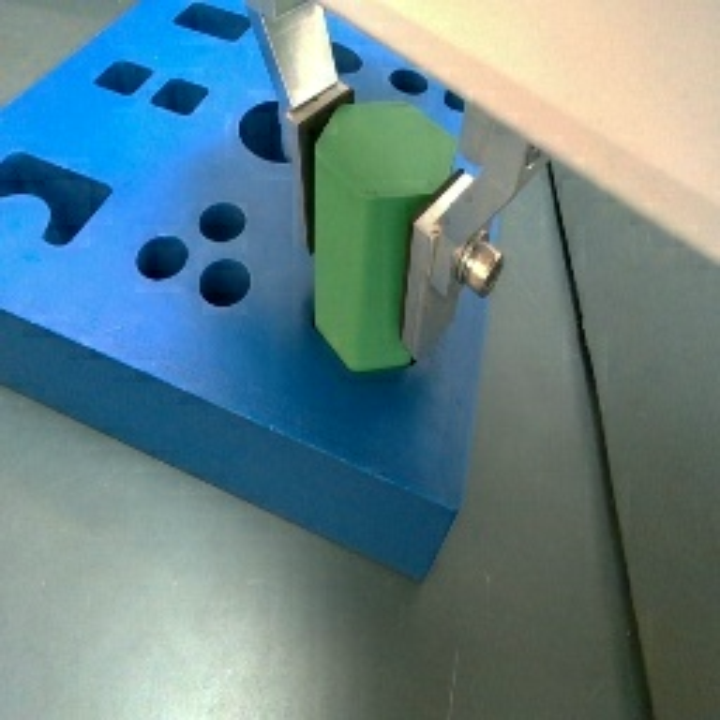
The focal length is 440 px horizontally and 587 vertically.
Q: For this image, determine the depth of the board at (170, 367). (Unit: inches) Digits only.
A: 5.6
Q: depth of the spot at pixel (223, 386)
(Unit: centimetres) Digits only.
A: 14.1
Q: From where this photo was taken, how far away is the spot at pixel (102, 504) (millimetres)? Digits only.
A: 170
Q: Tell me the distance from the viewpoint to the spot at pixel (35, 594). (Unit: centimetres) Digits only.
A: 15.2
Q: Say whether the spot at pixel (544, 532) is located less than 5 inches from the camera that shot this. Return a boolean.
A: false
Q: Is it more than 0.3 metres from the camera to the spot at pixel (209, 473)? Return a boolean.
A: false
